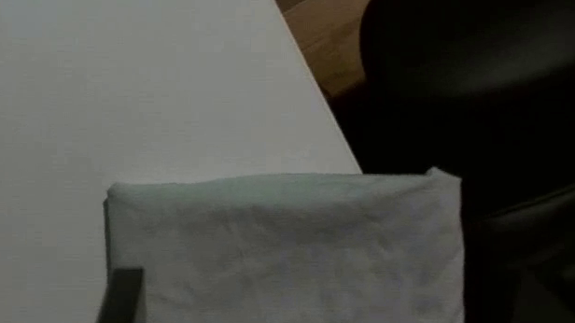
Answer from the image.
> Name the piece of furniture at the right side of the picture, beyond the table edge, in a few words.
A black chair
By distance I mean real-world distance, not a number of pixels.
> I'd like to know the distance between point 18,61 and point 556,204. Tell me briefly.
About 54 centimetres, straight-line.
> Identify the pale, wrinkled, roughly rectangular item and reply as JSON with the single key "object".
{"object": "cloth"}
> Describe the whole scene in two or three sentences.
A pale, creased cloth lies at the edge of a plain white table in dim light. Beyond the table edge on the right is a dark chair, with a small patch of brown wooden floor showing near the top. A dark gripper finger pokes in at the bottom left.
